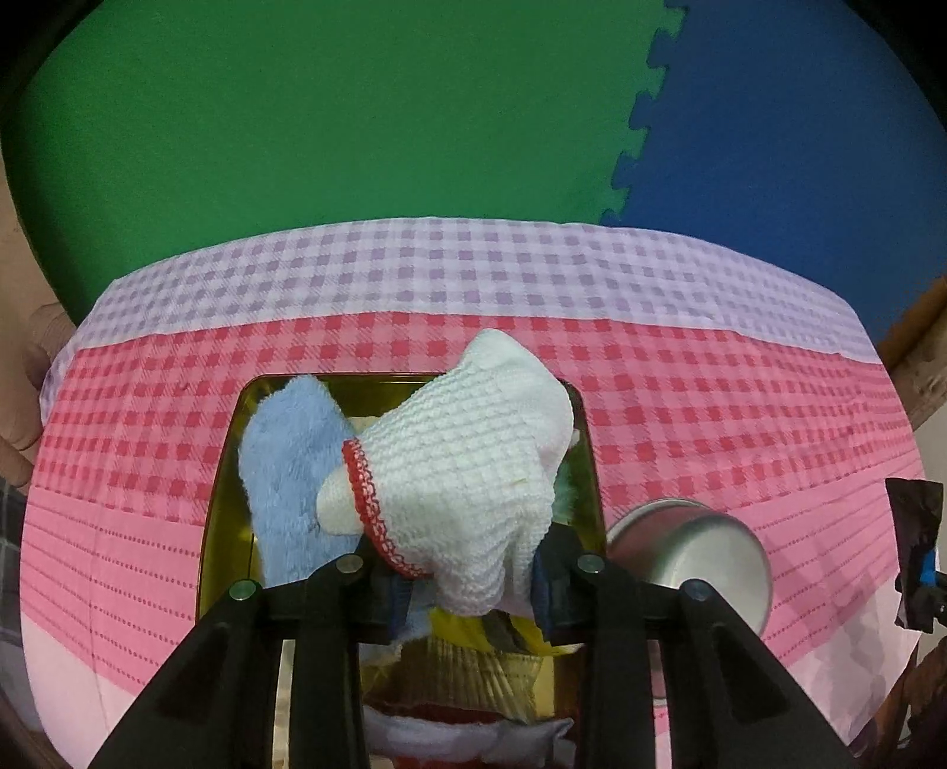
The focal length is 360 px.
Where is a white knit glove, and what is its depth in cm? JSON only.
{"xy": [448, 481], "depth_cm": 8.1}
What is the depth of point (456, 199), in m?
0.30
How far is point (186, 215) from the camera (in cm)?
25.7
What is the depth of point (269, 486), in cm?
12.2
